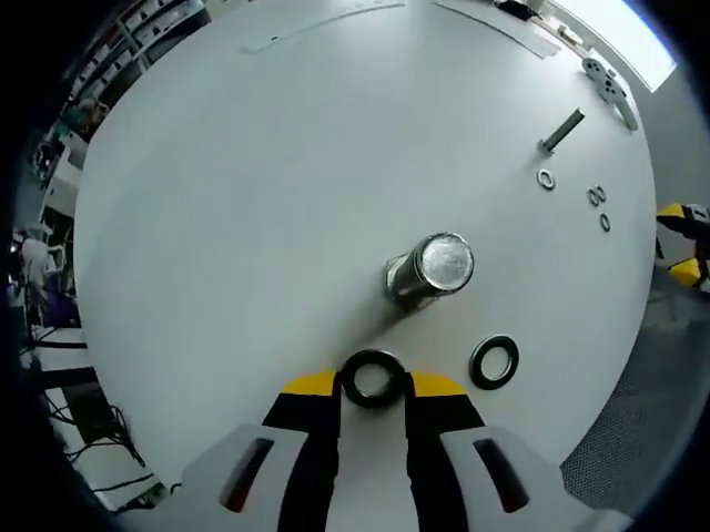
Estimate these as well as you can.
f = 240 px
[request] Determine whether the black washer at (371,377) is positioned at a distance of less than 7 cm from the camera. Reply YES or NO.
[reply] NO
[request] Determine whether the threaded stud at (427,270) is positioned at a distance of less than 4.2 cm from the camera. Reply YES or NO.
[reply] NO
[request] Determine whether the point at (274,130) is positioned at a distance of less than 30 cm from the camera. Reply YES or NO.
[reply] YES
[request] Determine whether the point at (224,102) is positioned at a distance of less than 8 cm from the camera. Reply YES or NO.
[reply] NO
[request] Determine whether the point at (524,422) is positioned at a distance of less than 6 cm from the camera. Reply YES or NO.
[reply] NO
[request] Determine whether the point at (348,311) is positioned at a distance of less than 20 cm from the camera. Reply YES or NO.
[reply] YES
